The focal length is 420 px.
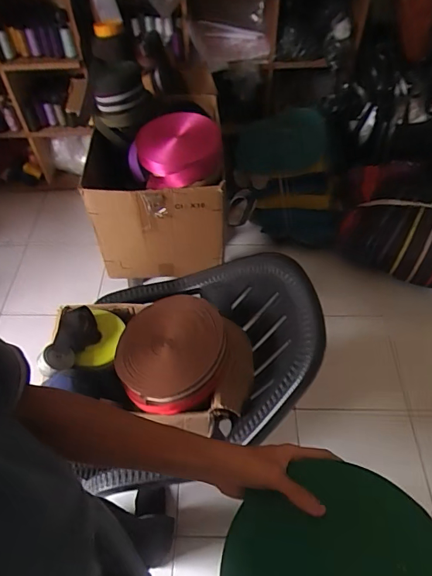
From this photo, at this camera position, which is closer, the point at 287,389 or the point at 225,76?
the point at 287,389

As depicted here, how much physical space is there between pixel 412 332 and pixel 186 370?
1116 mm

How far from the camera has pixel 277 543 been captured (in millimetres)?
447

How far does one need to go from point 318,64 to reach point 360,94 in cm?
25.0

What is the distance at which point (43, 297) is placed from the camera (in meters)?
1.68

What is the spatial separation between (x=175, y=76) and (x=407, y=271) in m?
1.15

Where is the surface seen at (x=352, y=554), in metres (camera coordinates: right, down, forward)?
(0.139, 0.272, 0.429)

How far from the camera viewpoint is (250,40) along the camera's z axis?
1.44 metres

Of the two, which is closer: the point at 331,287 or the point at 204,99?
the point at 204,99

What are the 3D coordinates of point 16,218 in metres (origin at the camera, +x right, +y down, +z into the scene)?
(-0.867, -0.302, 1.834)

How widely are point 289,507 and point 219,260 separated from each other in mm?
816

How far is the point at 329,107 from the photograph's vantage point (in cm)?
169.8

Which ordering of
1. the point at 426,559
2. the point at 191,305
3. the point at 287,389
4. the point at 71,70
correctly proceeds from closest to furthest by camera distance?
the point at 426,559
the point at 287,389
the point at 191,305
the point at 71,70

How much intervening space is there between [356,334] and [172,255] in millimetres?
887

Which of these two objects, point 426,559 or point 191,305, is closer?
point 426,559

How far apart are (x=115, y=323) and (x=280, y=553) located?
68.8 cm

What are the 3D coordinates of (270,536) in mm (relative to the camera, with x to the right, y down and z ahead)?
(59, 266, 450)

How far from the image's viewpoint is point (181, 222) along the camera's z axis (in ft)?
3.52

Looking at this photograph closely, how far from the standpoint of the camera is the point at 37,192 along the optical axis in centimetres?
193.2

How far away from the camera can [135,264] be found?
117.9 centimetres

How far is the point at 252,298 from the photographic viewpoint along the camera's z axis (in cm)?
110.6

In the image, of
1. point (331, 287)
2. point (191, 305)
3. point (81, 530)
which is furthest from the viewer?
point (331, 287)

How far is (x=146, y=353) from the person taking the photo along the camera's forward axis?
0.95 metres
